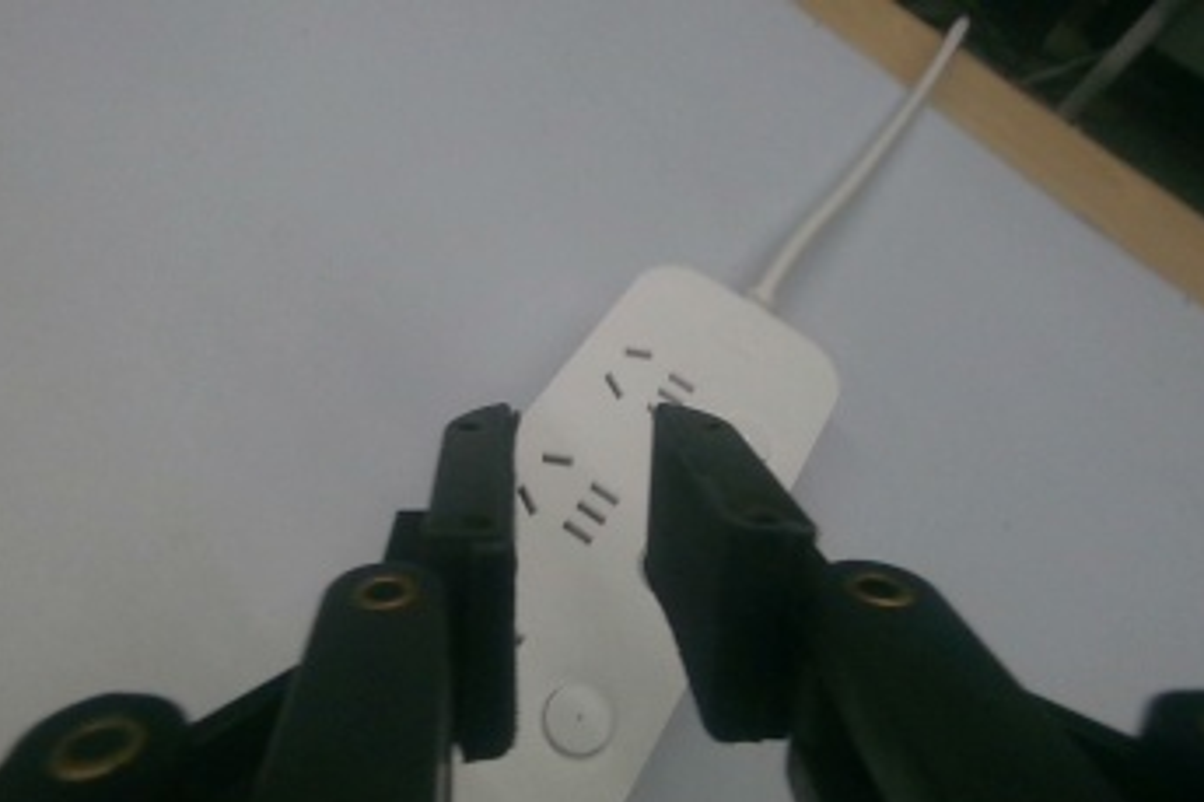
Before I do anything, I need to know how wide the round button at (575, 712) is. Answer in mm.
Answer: 14
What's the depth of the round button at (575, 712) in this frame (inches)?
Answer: 6.2
